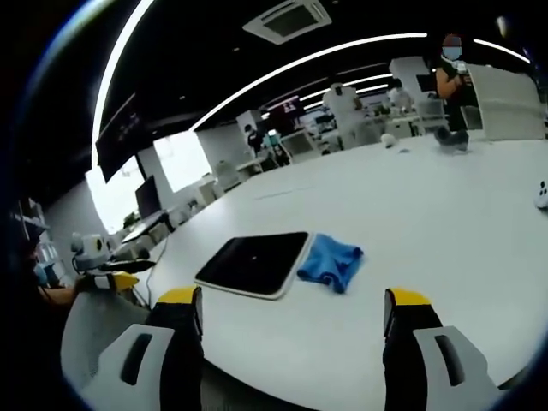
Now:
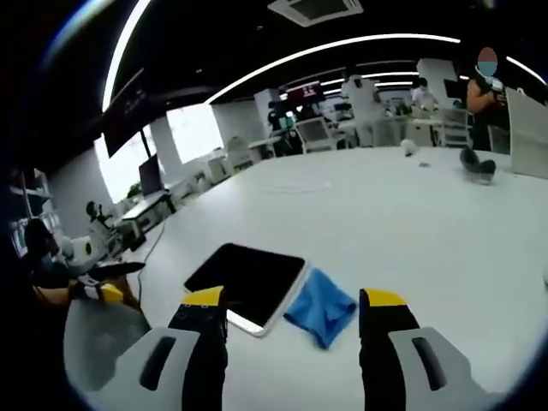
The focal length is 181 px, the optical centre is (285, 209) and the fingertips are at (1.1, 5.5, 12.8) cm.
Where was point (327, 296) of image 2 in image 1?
[335, 249]
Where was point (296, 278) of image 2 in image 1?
[302, 248]
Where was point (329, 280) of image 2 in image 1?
[333, 240]
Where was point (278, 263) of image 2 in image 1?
[283, 240]
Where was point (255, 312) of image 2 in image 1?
[268, 282]
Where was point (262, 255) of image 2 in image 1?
[266, 239]
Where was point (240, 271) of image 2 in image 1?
[247, 256]
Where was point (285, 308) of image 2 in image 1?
[297, 270]
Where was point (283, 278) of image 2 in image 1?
[290, 251]
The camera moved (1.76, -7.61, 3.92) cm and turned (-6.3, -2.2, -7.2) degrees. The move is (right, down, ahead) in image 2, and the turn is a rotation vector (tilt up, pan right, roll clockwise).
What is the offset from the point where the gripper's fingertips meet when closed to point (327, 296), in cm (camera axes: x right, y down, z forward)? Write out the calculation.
Same point in image 1: (335, 249)
Lens distortion: too large to triangulate
Depth ≈ 21.6 cm
Right of the camera ≈ 5.5 cm
Down from the camera ≈ 11.5 cm
Offset = (right, down, depth) - fingertips = (5.5, 11.5, 21.6) - (1.1, 5.5, 12.8) = (4.4, 6.0, 8.8) cm
Between the fingers? no
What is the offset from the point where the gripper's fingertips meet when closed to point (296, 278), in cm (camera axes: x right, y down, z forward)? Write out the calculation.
Same point in image 1: (302, 248)
Lens distortion: too large to triangulate
Depth ≈ 27.6 cm
Right of the camera ≈ 1.7 cm
Down from the camera ≈ 11.1 cm
Offset = (right, down, depth) - fingertips = (1.7, 11.1, 27.6) - (1.1, 5.5, 12.8) = (0.6, 5.6, 14.8) cm
Between the fingers? no
